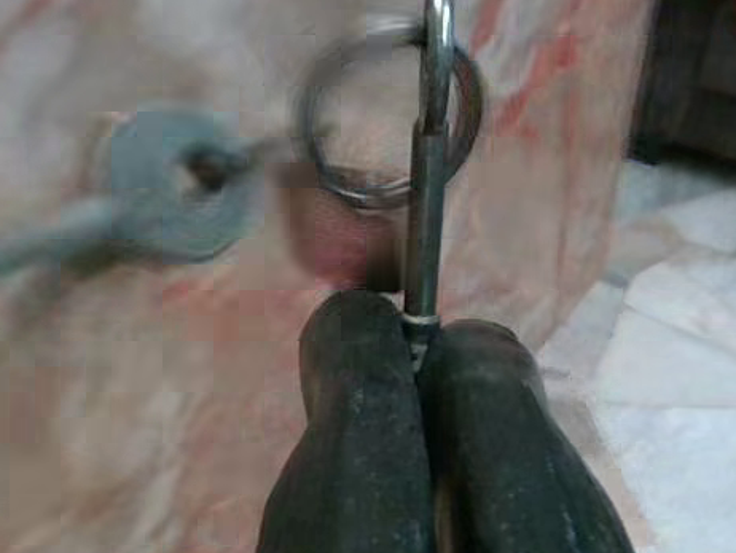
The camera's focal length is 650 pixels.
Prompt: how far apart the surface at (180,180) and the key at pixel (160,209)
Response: 0.016 m

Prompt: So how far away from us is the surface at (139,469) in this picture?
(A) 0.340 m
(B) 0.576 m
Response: A

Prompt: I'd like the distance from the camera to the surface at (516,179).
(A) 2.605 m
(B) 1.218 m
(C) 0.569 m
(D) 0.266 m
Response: C

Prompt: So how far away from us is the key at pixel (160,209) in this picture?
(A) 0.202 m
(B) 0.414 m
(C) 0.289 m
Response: C

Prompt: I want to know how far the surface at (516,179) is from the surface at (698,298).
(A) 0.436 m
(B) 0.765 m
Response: B

